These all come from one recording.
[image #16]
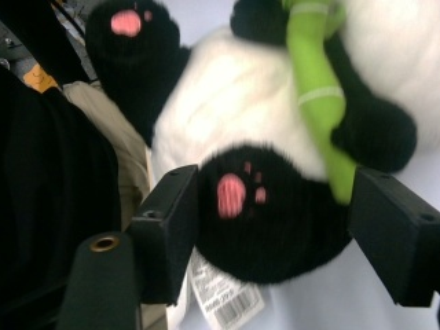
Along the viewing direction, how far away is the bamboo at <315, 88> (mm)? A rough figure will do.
Approximately 122 mm
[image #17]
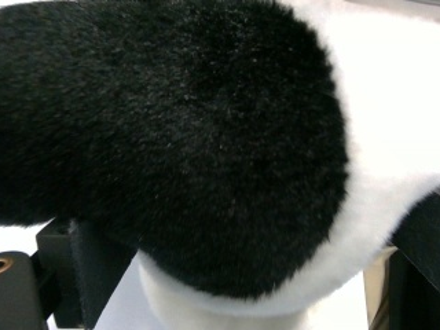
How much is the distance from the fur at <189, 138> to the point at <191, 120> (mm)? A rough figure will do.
Approximately 4 mm
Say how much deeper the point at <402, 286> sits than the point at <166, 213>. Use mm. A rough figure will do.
Approximately 259 mm
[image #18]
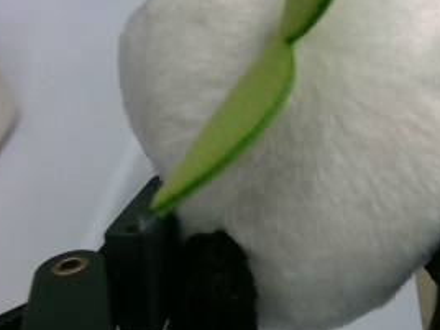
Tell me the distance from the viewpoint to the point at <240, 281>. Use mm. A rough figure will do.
Approximately 68 mm
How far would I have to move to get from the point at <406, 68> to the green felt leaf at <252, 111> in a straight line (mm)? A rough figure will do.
Approximately 30 mm
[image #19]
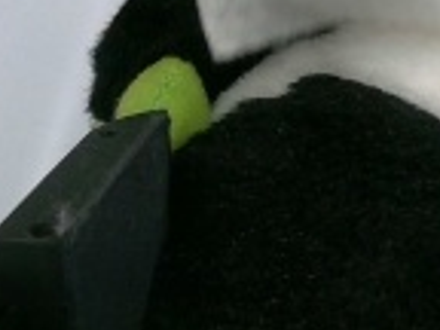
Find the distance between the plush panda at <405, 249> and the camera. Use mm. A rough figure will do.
Approximately 100 mm
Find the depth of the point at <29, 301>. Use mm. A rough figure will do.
Approximately 71 mm
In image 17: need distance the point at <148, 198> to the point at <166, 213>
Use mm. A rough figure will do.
Approximately 6 mm
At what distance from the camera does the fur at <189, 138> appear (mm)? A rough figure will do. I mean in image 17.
Approximately 69 mm
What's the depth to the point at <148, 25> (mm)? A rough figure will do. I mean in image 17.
Approximately 70 mm
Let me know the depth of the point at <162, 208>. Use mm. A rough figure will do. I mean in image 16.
Approximately 74 mm
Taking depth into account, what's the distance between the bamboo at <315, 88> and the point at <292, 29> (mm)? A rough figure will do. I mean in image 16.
Approximately 32 mm
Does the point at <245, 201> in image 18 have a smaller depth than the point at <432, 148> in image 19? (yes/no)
Yes
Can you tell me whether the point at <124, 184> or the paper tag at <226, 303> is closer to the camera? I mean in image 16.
The paper tag at <226, 303>
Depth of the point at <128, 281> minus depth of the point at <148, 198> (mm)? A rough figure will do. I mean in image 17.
Approximately 151 mm
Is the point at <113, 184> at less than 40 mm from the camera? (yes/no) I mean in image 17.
No
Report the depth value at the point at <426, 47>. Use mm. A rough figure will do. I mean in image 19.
Approximately 107 mm
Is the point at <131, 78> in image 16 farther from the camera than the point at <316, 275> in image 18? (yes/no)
Yes
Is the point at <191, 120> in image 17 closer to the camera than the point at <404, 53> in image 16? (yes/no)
Yes
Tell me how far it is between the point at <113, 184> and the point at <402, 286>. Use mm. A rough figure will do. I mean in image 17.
Approximately 378 mm
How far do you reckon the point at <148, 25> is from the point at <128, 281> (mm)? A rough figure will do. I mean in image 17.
Approximately 200 mm
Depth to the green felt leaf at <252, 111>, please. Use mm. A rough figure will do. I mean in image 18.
Approximately 61 mm
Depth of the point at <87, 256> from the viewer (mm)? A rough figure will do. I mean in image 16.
Approximately 63 mm
